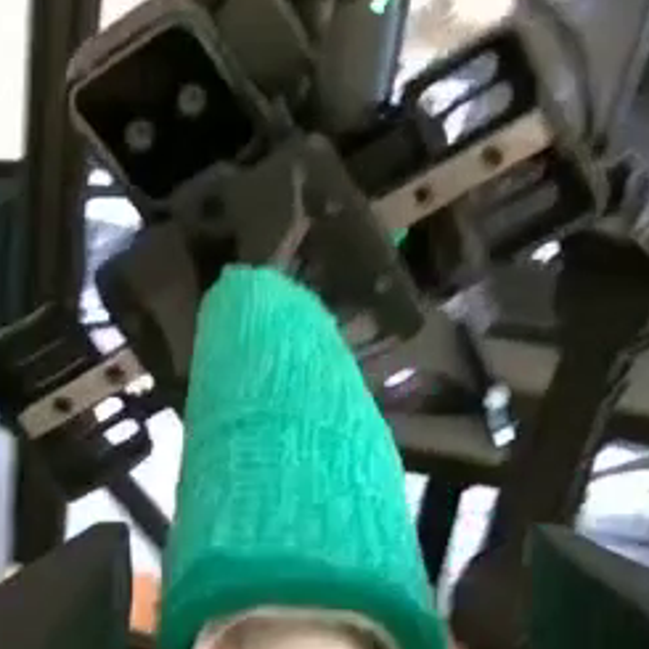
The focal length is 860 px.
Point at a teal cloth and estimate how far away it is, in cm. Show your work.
Pixel: (292, 531)
Opposite edges: (162, 606), (417, 545)
Apparent span = √((417 - 162)² + (606 - 545)²) = 262 px
Physical span ≈ 3.0 cm
Depth = focal length × physical span / apparent span = 860 × 3.0 / 262 = 9.8 cm
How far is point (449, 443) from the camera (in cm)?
89.3
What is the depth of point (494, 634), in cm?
60.2
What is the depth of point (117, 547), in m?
0.100
